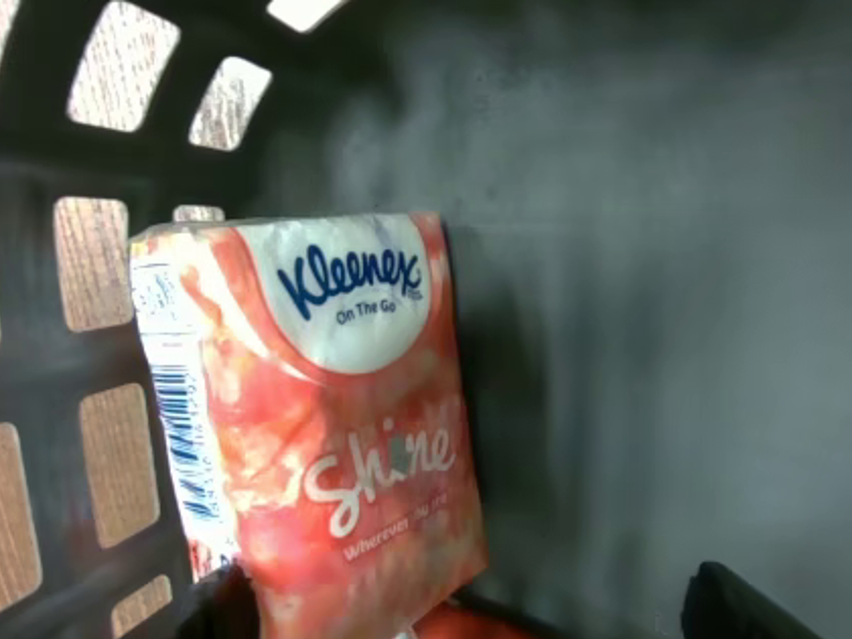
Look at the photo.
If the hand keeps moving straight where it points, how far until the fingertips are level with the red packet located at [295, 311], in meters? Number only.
0.021

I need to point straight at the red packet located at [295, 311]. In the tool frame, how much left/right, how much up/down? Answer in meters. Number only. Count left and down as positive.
+0.026, -0.036

